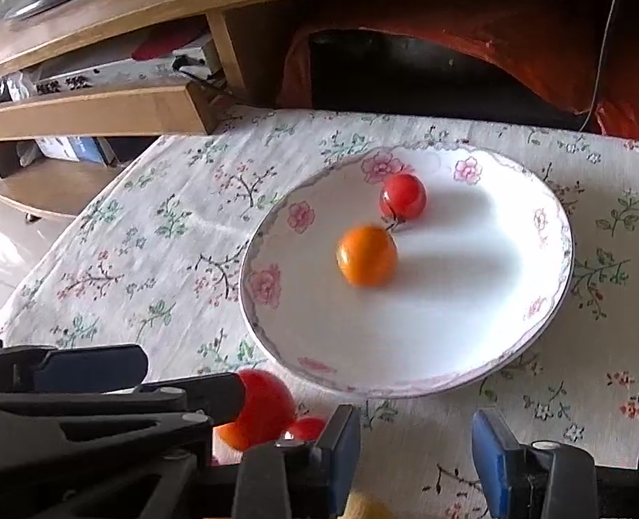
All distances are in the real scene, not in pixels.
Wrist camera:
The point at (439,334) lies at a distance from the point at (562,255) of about 76 mm.
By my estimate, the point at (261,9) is 474 mm from the camera.
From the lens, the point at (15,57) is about 506 mm away.
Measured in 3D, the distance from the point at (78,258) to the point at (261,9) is 285 mm.
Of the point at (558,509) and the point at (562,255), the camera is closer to the point at (558,509).
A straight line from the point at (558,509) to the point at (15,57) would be 655 mm long.
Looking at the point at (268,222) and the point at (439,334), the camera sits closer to the point at (439,334).
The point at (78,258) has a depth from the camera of 406 mm.
